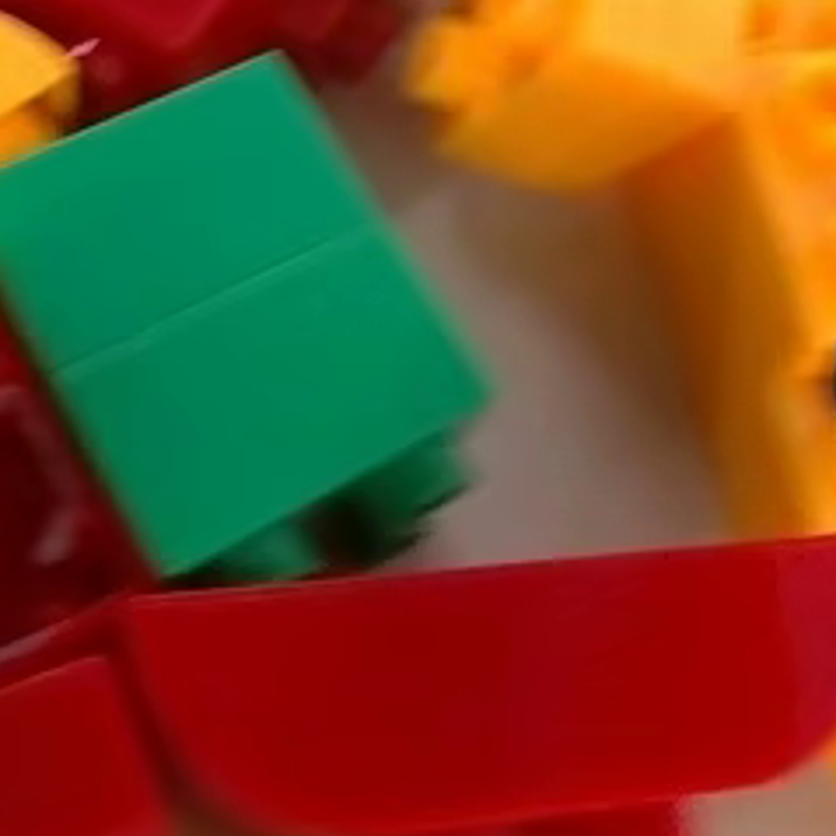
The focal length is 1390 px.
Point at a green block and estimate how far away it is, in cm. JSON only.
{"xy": [229, 313], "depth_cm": 11.3}
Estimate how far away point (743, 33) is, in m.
0.133
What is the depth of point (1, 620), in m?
0.111
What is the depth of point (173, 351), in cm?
11.1
